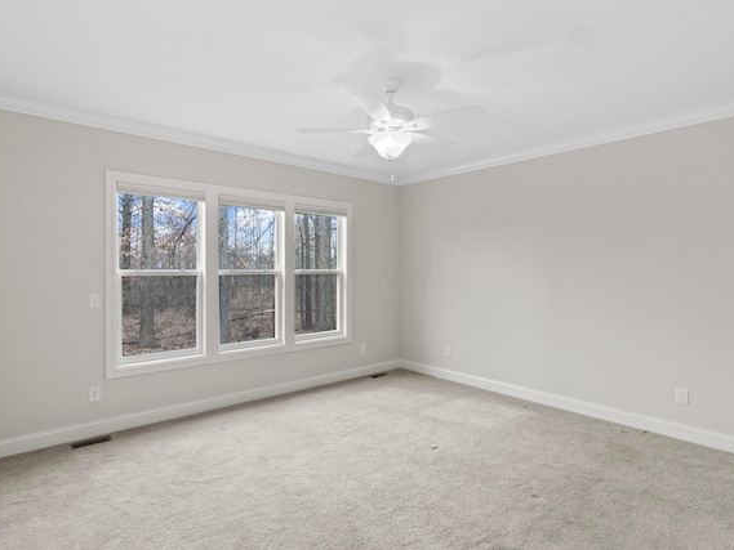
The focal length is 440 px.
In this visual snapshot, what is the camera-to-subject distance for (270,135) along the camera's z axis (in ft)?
13.0

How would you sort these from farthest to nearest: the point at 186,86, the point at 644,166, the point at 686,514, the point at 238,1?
the point at 644,166 > the point at 186,86 > the point at 686,514 > the point at 238,1

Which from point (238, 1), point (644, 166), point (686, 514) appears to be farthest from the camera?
point (644, 166)

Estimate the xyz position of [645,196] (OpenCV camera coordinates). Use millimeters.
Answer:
(2333, -659, 3708)

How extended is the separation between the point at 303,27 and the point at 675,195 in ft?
10.4

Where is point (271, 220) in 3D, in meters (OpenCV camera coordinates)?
(-1.04, -0.59, 4.70)

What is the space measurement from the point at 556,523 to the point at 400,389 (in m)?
2.59

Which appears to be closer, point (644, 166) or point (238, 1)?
point (238, 1)

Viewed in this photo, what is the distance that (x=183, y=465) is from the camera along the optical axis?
2.96 metres

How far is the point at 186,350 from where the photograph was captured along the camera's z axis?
160 inches

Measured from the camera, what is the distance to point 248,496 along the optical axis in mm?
2580

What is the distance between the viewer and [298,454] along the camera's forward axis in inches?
125

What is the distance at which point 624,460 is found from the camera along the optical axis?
311cm

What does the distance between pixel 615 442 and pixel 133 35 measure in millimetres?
4222

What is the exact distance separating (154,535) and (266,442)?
1.21m

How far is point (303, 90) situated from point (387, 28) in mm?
920

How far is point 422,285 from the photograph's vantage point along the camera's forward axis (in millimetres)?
5576

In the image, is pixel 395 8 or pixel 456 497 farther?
pixel 456 497

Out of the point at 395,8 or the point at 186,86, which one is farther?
the point at 186,86

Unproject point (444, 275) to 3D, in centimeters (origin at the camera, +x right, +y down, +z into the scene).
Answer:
(94, 0, 532)

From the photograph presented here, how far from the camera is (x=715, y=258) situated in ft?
11.0

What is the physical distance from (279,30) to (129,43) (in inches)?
33.0

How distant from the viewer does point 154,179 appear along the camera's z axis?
3737mm
